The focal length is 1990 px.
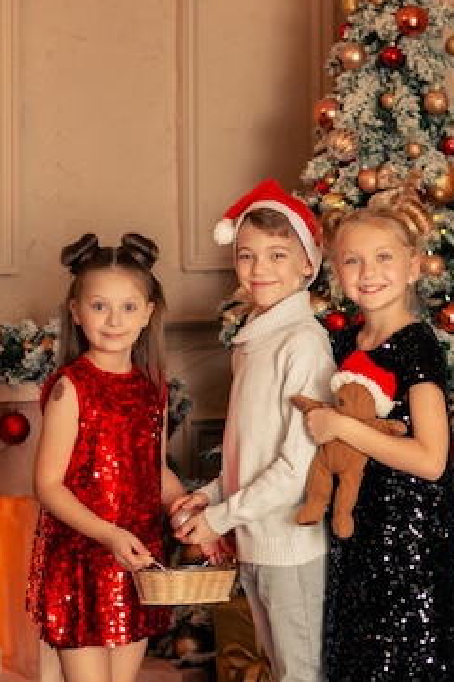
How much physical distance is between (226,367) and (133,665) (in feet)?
5.78

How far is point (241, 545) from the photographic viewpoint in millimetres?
4036

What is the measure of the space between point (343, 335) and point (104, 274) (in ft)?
1.67

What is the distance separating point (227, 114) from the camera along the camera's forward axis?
18.9 feet

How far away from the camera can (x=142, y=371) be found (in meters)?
4.19

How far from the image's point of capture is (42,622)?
406 cm

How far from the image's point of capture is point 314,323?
4027 mm

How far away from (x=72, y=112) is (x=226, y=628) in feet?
5.08

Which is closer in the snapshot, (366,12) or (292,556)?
(292,556)

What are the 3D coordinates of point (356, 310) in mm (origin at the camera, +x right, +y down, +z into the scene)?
(329, -77, 5052)

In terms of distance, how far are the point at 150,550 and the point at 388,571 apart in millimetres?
522

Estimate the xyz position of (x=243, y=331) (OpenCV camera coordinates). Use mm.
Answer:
(33, -19, 4069)

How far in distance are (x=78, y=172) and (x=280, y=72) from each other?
685 mm

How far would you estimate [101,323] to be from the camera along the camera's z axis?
4.04 m

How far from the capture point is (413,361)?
3894 mm

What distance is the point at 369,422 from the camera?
3833mm

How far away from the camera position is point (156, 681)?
5073 mm

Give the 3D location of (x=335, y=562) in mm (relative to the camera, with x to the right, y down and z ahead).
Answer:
(219, 445, 3985)

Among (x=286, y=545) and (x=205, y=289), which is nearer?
(x=286, y=545)

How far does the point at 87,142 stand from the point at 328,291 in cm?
92

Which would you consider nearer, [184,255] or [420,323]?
[420,323]
